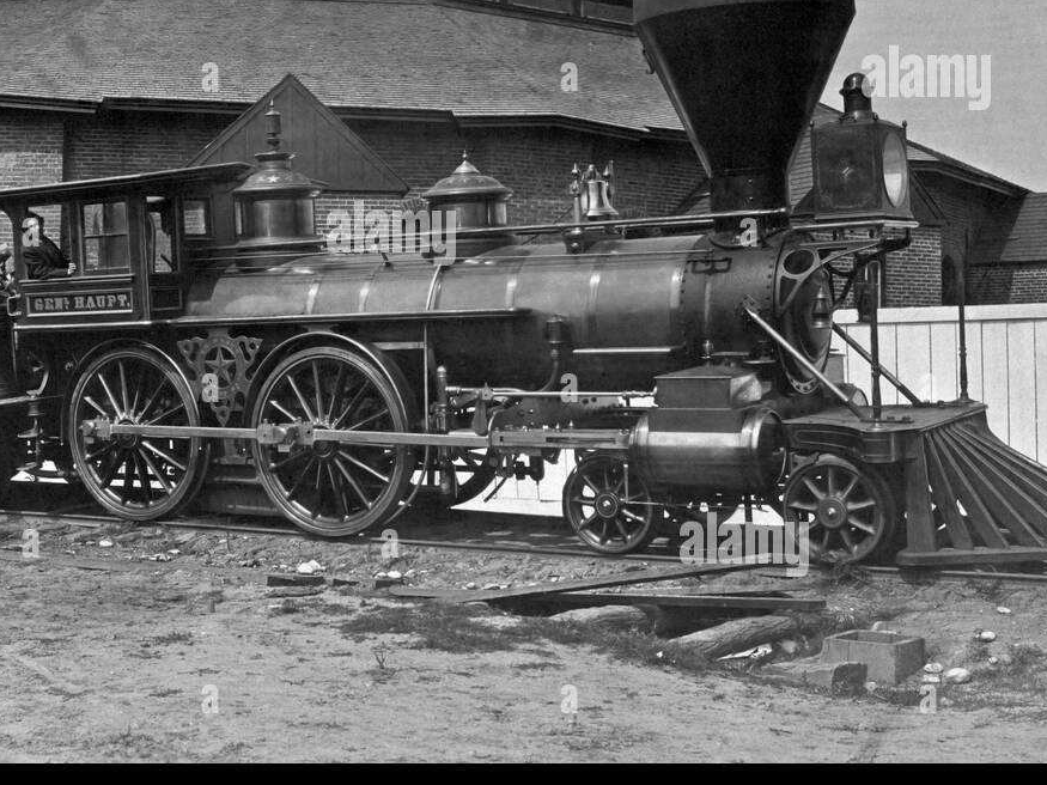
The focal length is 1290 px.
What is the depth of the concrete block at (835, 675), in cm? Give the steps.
Edge pixels: (802, 677), (867, 677)
True size ≈ 27.4 cm
Apparent size = 867 - 802 = 65 px
Depth = focal length × true size / apparent size = 1290 × 27.4 / 65 = 543.8 cm
